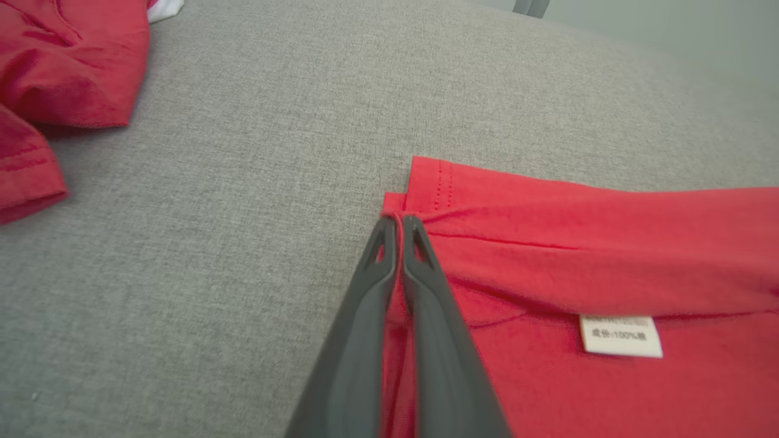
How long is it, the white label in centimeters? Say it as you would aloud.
three centimetres
